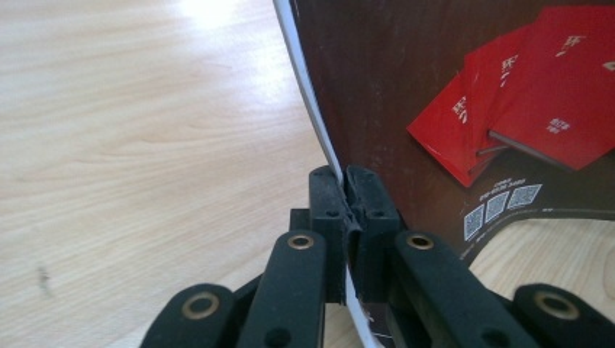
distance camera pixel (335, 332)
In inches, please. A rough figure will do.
6 in.
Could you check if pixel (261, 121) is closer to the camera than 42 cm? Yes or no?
Yes.
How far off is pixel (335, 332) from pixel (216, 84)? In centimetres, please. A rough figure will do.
19 cm.
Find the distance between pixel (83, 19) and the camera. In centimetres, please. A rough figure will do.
27 cm.
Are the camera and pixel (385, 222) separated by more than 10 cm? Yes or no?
No.
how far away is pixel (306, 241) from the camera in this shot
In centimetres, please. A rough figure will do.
7 cm.
